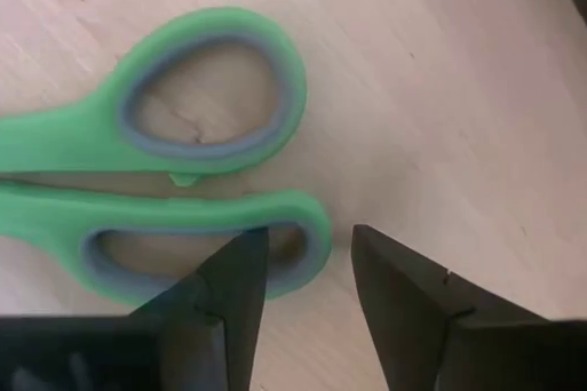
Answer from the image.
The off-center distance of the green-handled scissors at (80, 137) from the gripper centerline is 0.056 m to the left.
